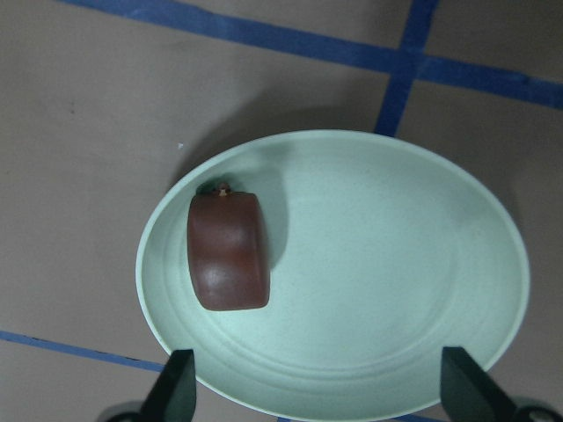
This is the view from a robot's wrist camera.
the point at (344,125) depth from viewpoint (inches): 7.4
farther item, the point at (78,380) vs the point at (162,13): point at (78,380)
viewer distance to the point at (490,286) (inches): 8.3
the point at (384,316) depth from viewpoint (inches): 9.5
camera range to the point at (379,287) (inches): 9.1
